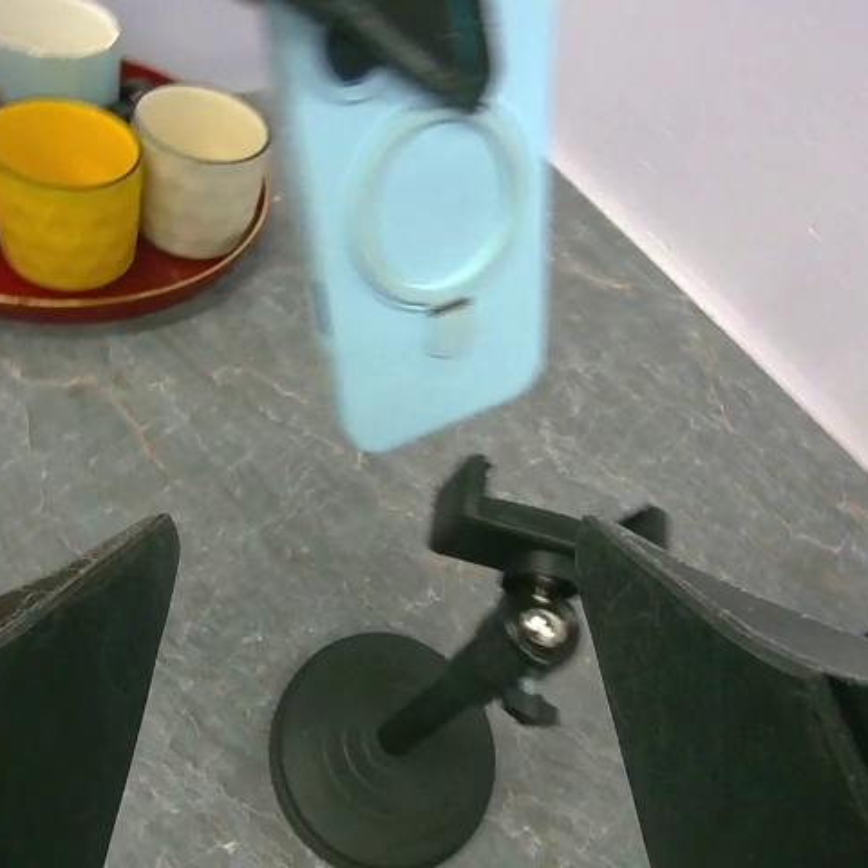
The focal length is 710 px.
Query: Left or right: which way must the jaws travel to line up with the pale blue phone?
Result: Right, I think.
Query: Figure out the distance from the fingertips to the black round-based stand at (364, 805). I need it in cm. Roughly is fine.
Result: approx 22 cm
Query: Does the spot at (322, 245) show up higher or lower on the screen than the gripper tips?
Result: In the photo, the spot at (322, 245) appears higher than the gripper tips.
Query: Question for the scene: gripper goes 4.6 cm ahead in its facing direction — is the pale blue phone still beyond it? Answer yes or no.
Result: yes
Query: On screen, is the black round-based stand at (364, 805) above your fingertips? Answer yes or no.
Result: No.
